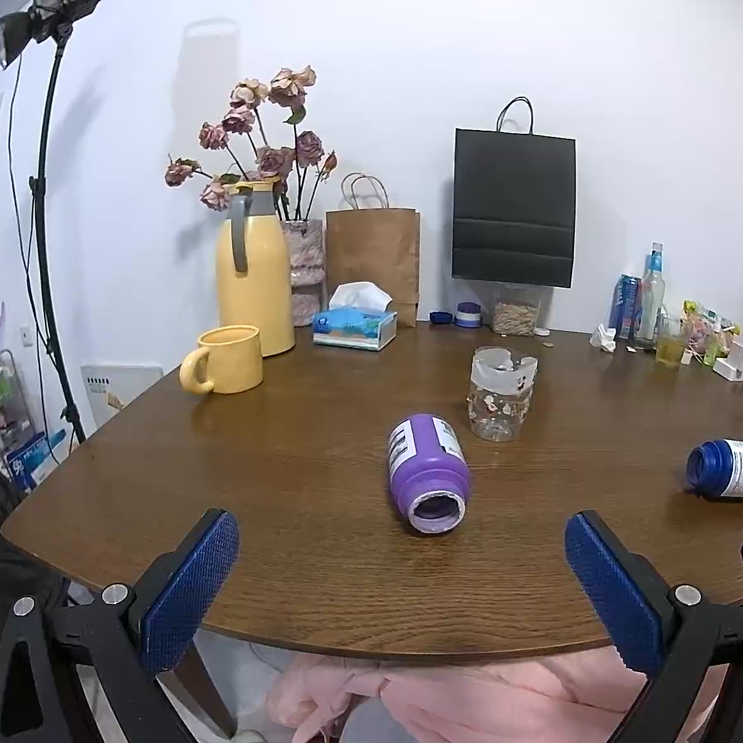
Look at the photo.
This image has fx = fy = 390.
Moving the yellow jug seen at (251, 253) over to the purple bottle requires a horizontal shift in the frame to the right.
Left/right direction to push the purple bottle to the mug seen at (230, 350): left.
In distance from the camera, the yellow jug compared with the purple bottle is farther.
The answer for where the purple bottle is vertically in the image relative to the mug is down.
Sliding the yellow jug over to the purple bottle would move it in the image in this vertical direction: down.
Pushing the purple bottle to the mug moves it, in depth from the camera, farther
